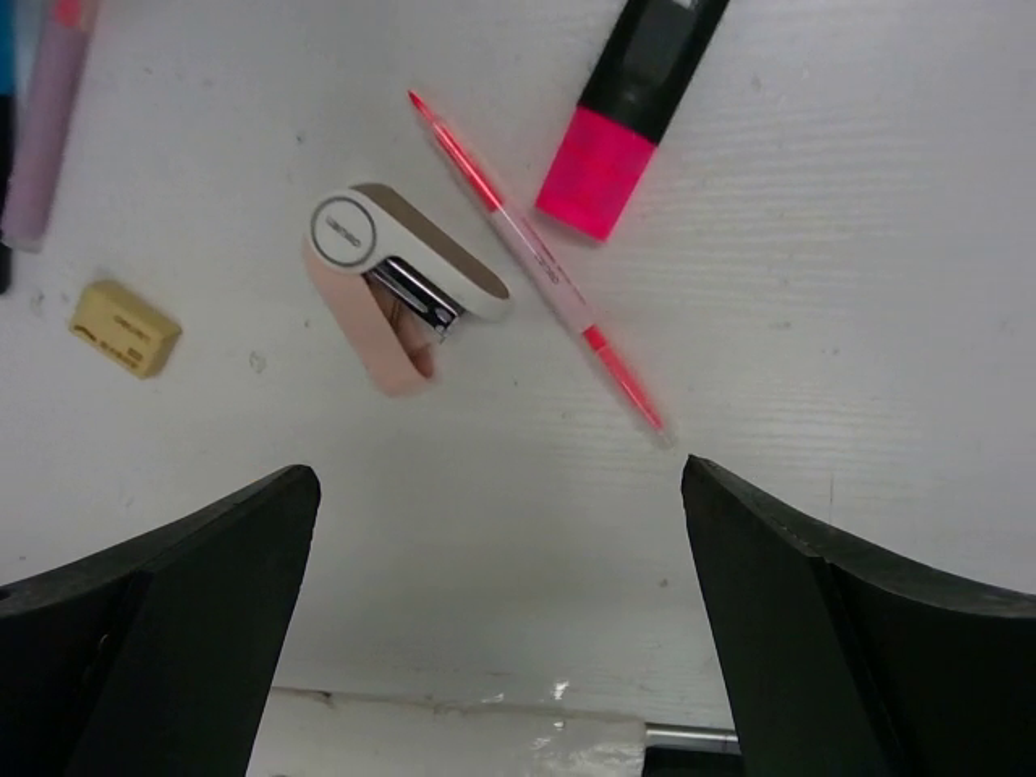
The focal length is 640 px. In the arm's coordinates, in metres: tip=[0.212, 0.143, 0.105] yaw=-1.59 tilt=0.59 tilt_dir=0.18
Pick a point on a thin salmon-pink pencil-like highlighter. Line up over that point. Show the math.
Thin salmon-pink pencil-like highlighter: pixel (512, 227)
Where the gripper would land: (539, 376)
Error right in the image ≈ -0.007 m
Error up in the image ≈ 0.052 m
Image right, in the arm's axes = (cos(yaw), sin(yaw)) = (cos(-1.59), sin(-1.59)) = (-0.019, -1.000)
Image up, in the arm's axes = (-sin(yaw), cos(yaw)) = (1.000, -0.019)
Move = error right · image right + error up · image up = -0.007 · (-0.019, -1.000) + 0.052 · (1.000, -0.019) = (0.052, 0.006) m
Goal = tip + move = (0.212, 0.143) + (0.052, 0.006) = (0.264, 0.149) m
Distance to move = √(0.052² + 0.006²) = 0.052 m
Lined up before moving (within 0.02 m)? 0.052 ≥ 0.02, so no
